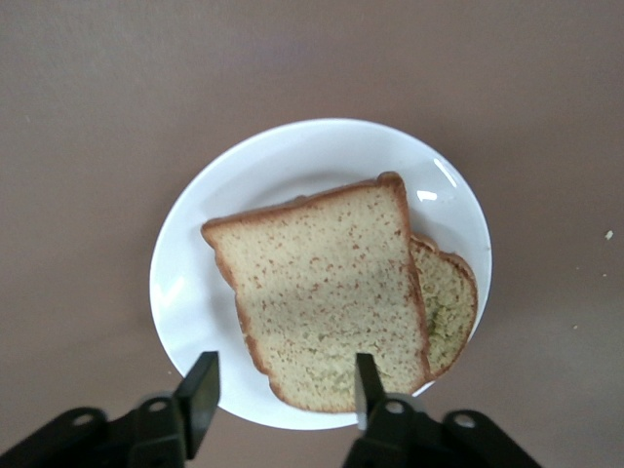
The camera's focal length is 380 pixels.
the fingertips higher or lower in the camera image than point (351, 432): higher
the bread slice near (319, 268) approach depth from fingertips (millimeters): 66
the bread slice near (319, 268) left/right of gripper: right
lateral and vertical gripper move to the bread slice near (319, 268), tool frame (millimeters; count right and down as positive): 14, -33
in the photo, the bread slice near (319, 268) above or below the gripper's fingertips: above
